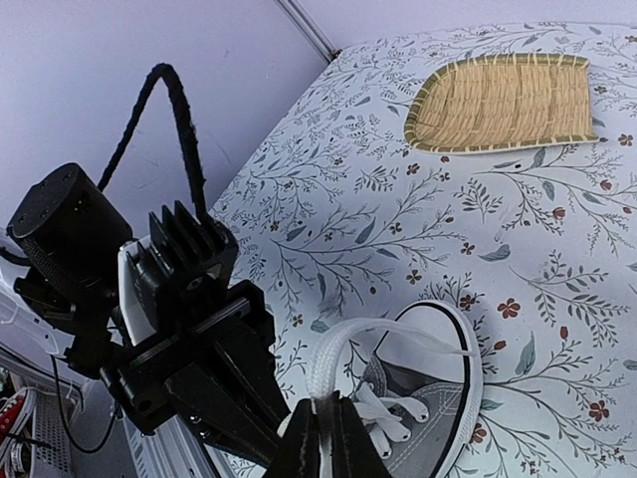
Is pixel column 473, row 288 in front of pixel column 328, row 25, as seen from the camera? Write 1 for yes and 0 for no.
=> 1
From where the camera stands, is pixel column 451, row 32 or pixel column 251, row 122 closer?
=> pixel column 451, row 32
Find the distance between pixel column 267, row 388 and the camera. Give it in mm. Digits only.
=> 146
